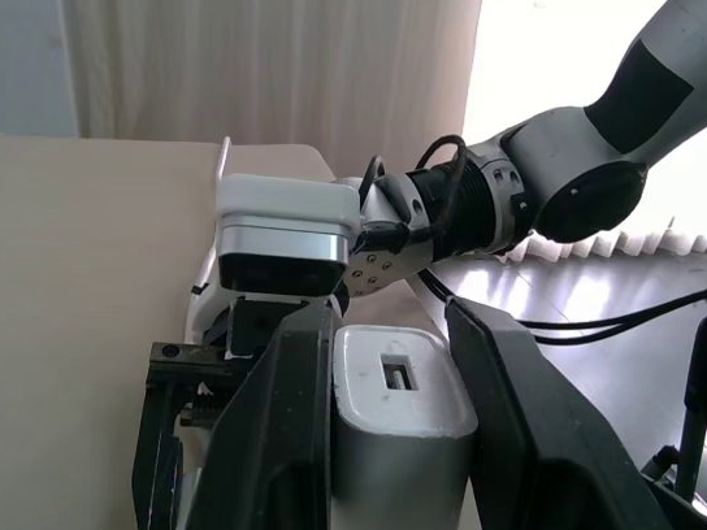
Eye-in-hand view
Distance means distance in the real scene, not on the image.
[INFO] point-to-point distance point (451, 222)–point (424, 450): 0.23 m
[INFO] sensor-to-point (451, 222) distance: 0.29 m
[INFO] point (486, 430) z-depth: 0.07 m
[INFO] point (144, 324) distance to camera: 0.31 m
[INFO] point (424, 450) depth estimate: 0.07 m
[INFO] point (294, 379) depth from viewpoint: 0.07 m
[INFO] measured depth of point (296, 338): 0.08 m
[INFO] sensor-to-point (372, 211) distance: 0.28 m
